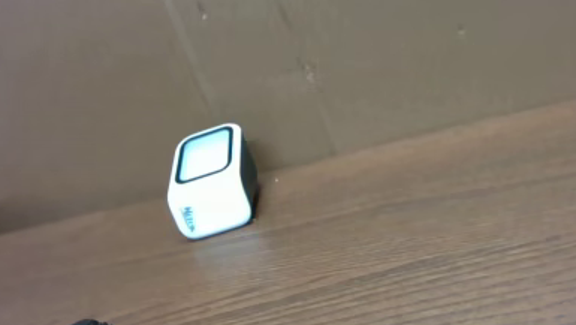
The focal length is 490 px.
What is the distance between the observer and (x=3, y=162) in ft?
2.73

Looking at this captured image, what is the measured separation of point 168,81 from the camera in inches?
26.63

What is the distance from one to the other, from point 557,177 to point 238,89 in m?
0.41

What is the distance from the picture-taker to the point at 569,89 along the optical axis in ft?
1.75

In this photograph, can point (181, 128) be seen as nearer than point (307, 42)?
No

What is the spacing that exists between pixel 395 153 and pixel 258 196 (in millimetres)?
183

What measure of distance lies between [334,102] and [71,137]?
408mm

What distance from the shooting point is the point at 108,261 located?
0.62 m

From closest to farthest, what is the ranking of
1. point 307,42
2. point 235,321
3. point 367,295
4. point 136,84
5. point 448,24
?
point 367,295, point 235,321, point 448,24, point 307,42, point 136,84

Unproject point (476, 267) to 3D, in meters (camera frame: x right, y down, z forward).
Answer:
(0.146, 0.081, 0.361)

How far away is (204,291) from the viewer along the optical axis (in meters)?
0.48

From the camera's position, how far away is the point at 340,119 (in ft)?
2.08

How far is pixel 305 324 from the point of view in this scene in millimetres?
381

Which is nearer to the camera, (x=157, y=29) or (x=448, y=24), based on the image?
(x=448, y=24)

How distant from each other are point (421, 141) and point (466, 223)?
20.0 cm

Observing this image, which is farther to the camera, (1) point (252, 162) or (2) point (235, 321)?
(1) point (252, 162)

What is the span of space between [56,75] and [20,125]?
119mm

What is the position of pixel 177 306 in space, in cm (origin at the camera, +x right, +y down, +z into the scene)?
(-10.3, 13.6, 47.5)

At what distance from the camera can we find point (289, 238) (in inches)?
19.93

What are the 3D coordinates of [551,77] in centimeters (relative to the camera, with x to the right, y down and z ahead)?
(30.9, -10.0, 53.5)

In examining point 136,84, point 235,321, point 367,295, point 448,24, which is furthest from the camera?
point 136,84

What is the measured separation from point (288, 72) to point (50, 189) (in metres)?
0.46

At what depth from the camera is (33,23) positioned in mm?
689
